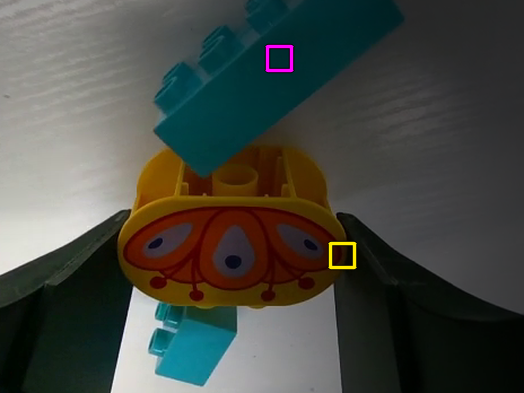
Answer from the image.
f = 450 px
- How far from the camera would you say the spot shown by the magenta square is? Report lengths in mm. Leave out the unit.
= 103
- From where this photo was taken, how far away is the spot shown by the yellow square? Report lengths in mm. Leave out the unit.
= 120
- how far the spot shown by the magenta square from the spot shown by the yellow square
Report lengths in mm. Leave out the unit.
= 54
